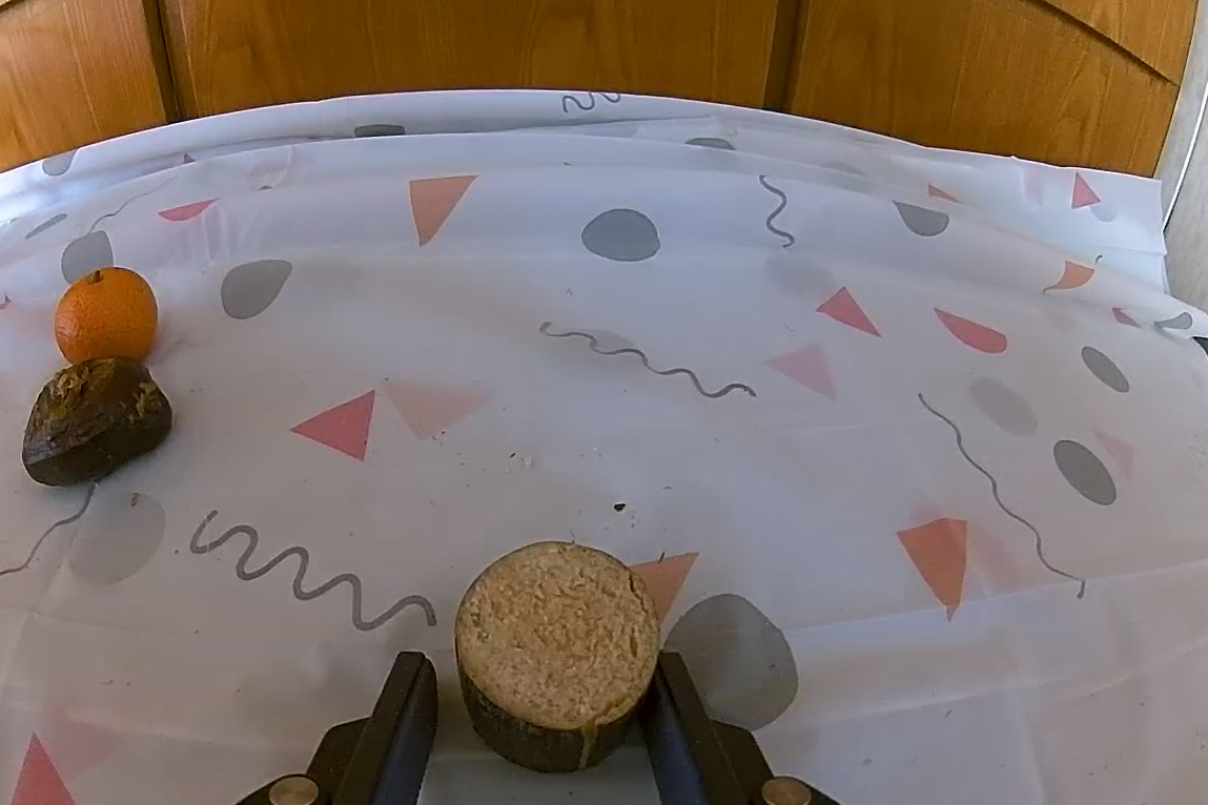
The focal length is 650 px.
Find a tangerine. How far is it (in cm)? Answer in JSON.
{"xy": [107, 313], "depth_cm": 17.2}
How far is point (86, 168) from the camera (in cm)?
29.8
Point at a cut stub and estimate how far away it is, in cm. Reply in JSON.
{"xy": [557, 653], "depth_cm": 10.2}
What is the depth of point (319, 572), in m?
0.14
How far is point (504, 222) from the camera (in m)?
0.23
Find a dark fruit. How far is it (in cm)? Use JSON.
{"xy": [98, 420], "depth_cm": 14.5}
